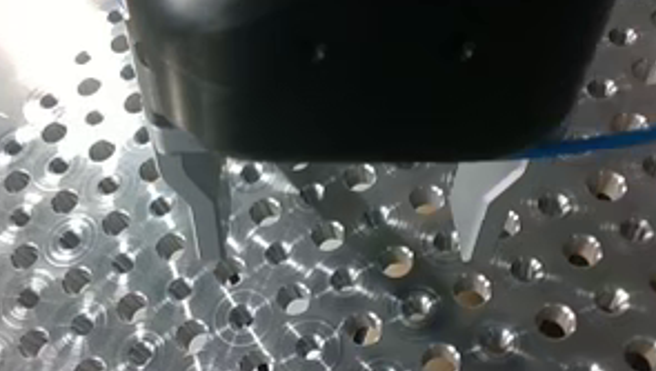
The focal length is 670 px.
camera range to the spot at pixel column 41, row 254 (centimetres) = 19.4
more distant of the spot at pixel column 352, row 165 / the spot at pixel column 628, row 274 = spot at pixel column 352, row 165
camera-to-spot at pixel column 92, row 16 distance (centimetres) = 24.4
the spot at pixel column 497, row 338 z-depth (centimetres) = 16.1
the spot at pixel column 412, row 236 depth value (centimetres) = 17.8
